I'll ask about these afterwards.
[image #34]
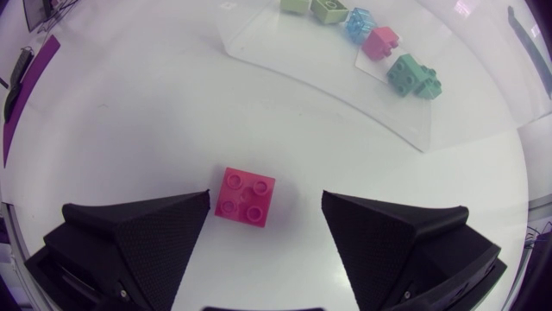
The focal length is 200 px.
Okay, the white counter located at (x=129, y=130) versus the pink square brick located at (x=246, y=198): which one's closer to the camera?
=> pink square brick
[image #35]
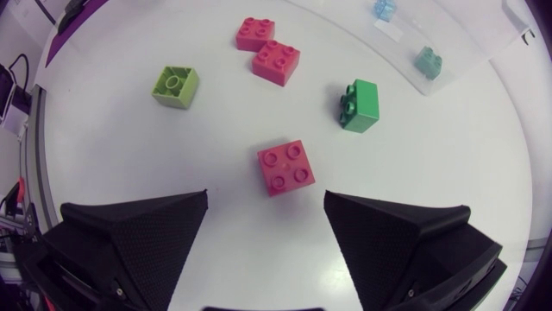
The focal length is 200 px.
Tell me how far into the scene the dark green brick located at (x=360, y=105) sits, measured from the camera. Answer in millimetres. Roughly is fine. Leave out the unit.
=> 128
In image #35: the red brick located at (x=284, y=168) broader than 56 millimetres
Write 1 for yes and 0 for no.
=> 0
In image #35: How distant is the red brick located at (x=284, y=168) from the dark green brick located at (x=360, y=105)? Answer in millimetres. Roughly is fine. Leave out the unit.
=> 71
